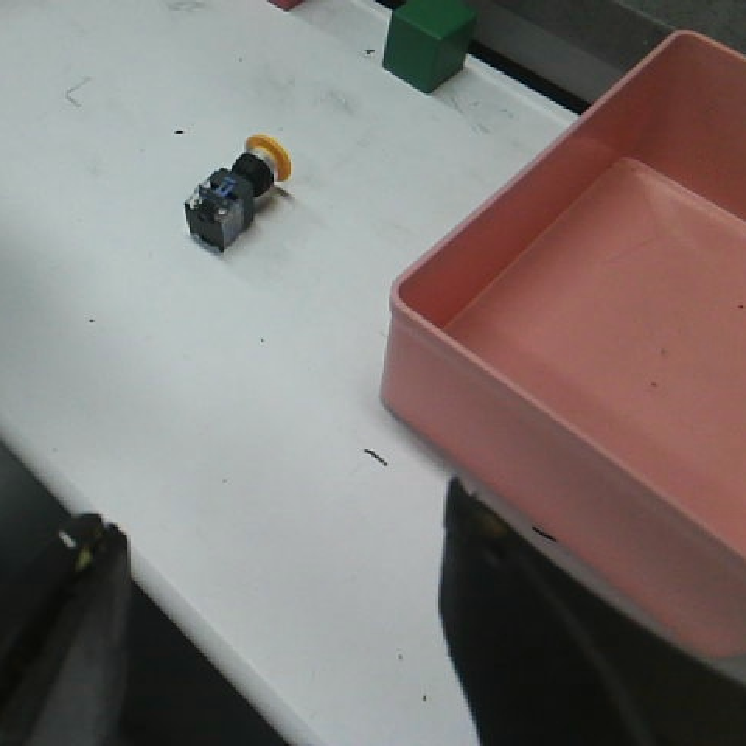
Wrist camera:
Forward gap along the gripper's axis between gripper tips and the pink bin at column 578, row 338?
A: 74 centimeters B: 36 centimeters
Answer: B
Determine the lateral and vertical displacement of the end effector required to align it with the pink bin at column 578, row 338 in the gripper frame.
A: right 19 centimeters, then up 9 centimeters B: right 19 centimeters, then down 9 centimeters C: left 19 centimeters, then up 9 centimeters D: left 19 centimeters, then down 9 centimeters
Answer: B
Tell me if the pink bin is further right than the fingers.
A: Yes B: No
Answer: A
